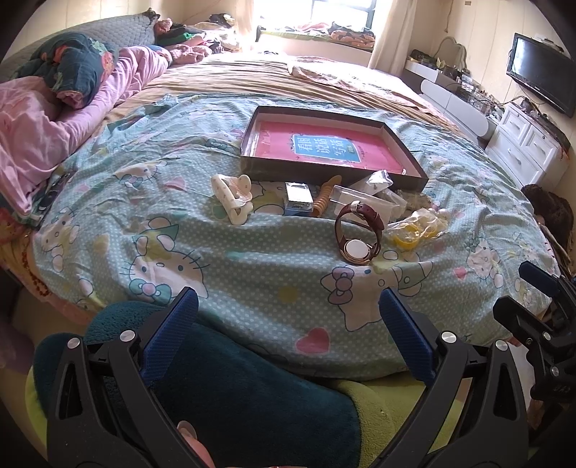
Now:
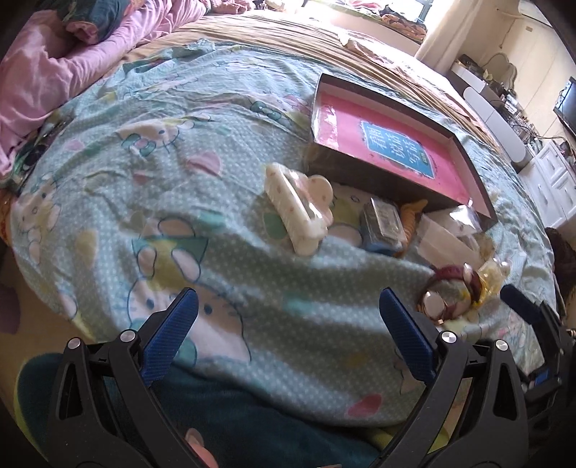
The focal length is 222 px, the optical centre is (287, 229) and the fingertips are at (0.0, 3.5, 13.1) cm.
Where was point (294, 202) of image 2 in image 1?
[225, 191]
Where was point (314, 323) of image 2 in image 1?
[247, 264]
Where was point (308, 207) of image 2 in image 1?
[235, 193]
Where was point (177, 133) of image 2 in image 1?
[156, 170]
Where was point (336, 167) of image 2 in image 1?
[263, 170]
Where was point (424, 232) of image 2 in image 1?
[338, 197]
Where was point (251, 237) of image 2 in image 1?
[203, 218]
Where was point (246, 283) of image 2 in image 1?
[202, 246]
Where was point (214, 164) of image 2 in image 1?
[181, 184]
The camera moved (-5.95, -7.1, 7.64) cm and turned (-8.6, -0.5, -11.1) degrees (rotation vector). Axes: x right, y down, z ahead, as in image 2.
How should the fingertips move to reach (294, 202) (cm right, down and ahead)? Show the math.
Match in image 1: (225, 191)
Lens distortion: small
With the camera's turn undone = (225, 191) rotated by (8.6, 0.5, 11.1) degrees = (237, 144)
Parallax in y = 144 − 202 = -58 px
Pixels from centre = 144 − 229 = -85 px
Depth = (focal length × move down − pixels from centre × move ahead) / parallax = (222 × (-7.1) − (-85) × 7.64) / (-58) = (-1576.2 − (-649.4)) / (-58) = -926.8 / (-58) = 16.0 cm
Right of the camera = (x − centre x) × depth / focal length = (294 − 287) × 16.0 / 222 = 0.5 cm
Down from the camera = (y − centre y) × depth / focal length = (202 − 229) × 16.0 / 222 = -1.9 cm
From the fingertips = (right, down, depth) − fingertips = (0.5, -1.9, 16.0) − (0.0, 3.5, 13.1) = (0.5, -5.4, 2.9) cm
Between the fingers? no
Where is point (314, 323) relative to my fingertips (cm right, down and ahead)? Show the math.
Match in image 1: (247, 264)
Lens distortion: small
With the camera's turn undone = (247, 264) rotated by (8.6, 0.5, 11.1) degrees = (247, 223)
Parallax in y = 223 − 323 = -100 px
Pixels from centre = 223 − 229 = -6 px
Depth = (focal length × move down − pixels from centre × move ahead) / parallax = (222 × (-7.1) − (-6) × 7.64) / (-100) = (-1576.2 − (-45.84)) / (-100) = -1530.36 / (-100) = 15.3 cm
Right of the camera ≈ 2.0 cm
Down from the camera ≈ 6.9 cm
From the fingertips = (right, down, depth) − fingertips = (2.0, 6.9, 15.3) − (0.0, 3.5, 13.1) = (2.0, 3.4, 2.2) cm
Between the fingers? no
